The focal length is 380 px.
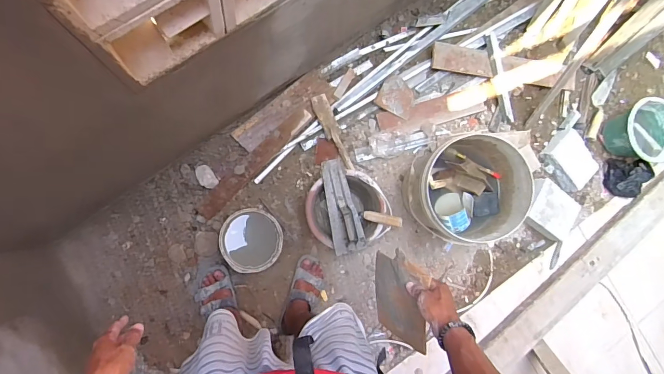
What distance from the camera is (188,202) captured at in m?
1.208

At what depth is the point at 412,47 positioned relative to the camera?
4.405 feet

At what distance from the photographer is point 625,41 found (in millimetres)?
1329

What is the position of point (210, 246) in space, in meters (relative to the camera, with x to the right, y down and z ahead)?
(-0.385, 0.189, 1.210)

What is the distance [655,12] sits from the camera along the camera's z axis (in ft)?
3.965

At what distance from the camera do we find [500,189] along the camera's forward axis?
1181 mm

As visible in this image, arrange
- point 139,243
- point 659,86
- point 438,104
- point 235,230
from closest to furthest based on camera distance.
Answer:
point 139,243
point 438,104
point 659,86
point 235,230

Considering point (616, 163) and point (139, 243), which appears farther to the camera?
point (616, 163)

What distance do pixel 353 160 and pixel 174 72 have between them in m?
0.746

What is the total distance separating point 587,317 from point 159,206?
62.69 inches

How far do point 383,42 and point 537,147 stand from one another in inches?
27.46

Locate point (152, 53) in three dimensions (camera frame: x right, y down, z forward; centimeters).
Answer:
(-30.1, -22.2, 63.6)

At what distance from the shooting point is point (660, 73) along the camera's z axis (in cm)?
153.1

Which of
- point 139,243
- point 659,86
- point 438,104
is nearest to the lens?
point 139,243

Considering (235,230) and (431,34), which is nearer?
(431,34)

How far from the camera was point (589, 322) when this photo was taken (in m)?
1.448

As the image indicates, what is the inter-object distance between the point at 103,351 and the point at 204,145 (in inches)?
31.95

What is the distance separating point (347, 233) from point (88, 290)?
2.540 ft

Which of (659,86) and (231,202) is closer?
(231,202)

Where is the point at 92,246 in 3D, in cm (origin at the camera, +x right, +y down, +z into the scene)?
(-71.2, 17.5, 113.2)

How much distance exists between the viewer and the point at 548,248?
142.0 cm

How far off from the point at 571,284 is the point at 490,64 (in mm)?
836

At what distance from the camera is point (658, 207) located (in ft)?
4.741
